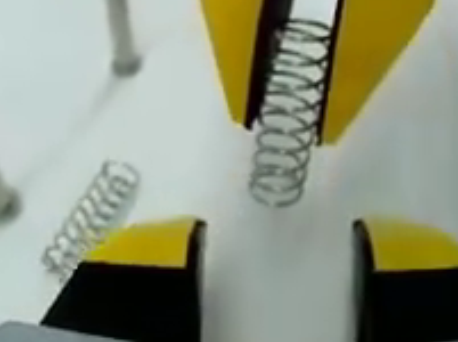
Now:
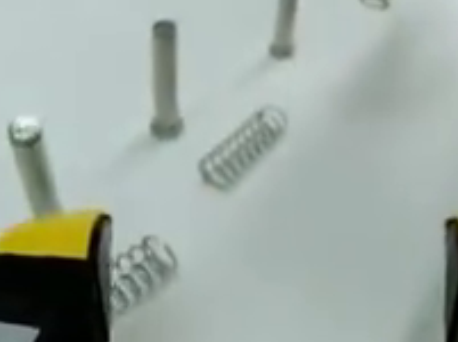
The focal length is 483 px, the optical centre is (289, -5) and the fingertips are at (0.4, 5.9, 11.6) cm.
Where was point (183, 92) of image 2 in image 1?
[17, 150]
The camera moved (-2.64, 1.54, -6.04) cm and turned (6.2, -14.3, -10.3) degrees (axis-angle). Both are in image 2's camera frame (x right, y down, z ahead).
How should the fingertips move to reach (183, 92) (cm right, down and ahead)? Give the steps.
In image 1: (17, 150)
Lens distortion: too large to triangulate
Depth ≈ 26.0 cm
Right of the camera ≈ -5.9 cm
Down from the camera ≈ 5.4 cm
Offset = (right, down, depth) − fingertips = (-5.9, 5.4, 26.0) − (0.4, 5.9, 11.6) = (-6.3, -0.5, 14.4) cm
Between the fingers? no
